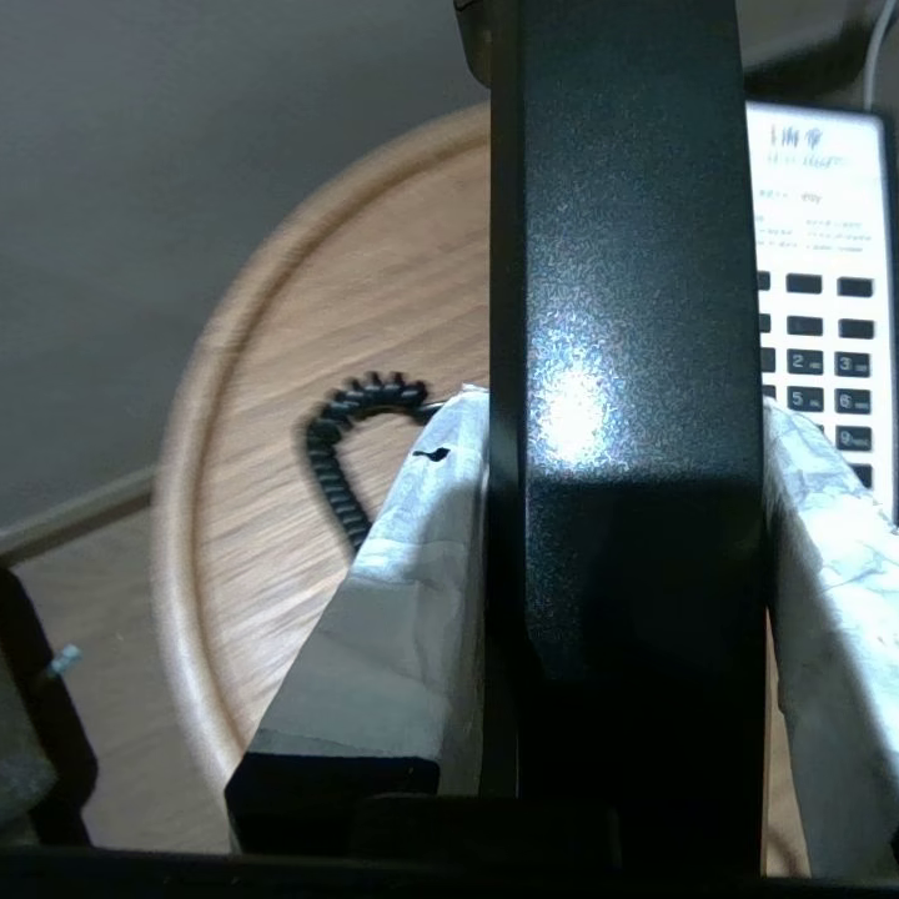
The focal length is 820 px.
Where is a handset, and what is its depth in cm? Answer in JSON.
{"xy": [626, 375], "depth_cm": 9.5}
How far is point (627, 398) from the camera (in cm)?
9.4
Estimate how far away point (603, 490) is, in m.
0.092
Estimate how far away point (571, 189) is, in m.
0.100
